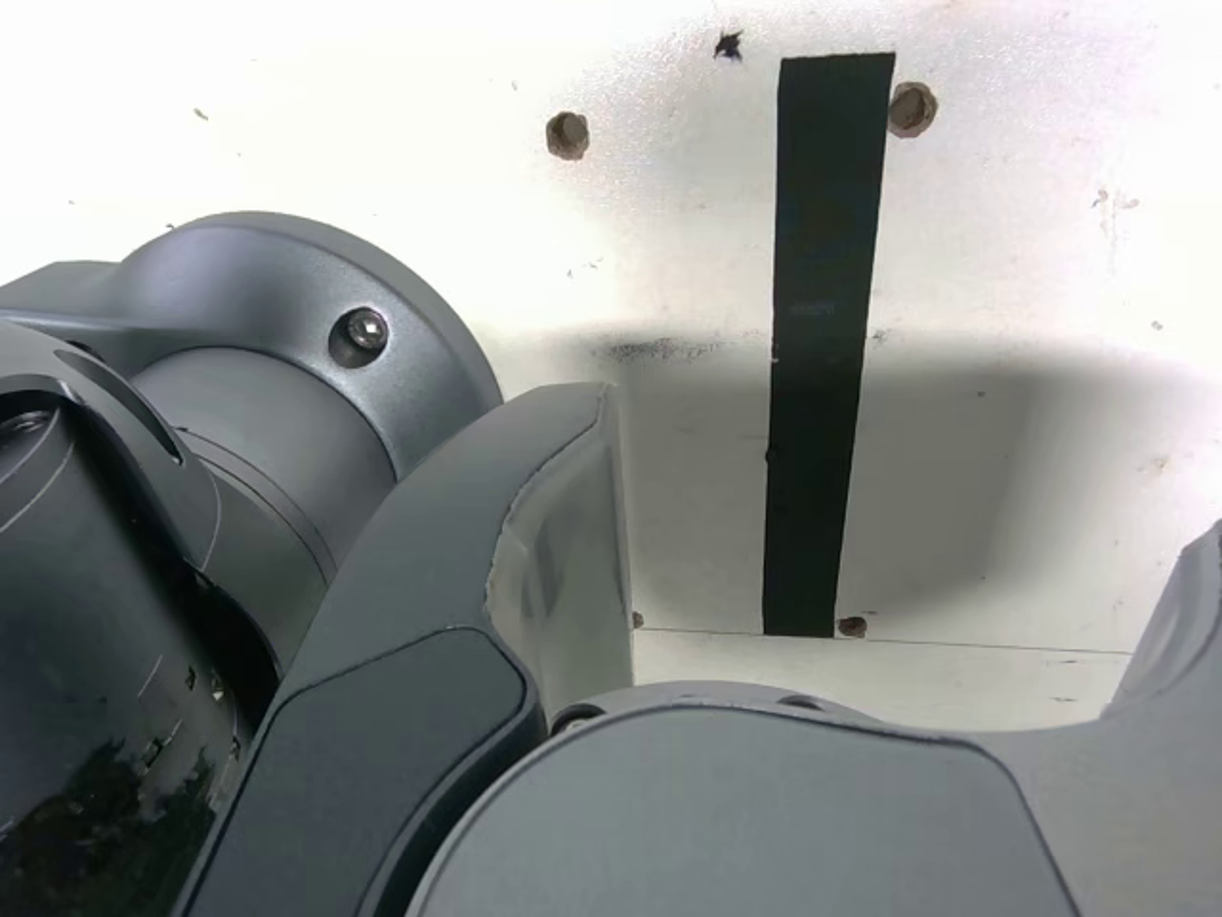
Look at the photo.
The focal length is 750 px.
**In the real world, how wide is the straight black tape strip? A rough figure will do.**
about 2cm

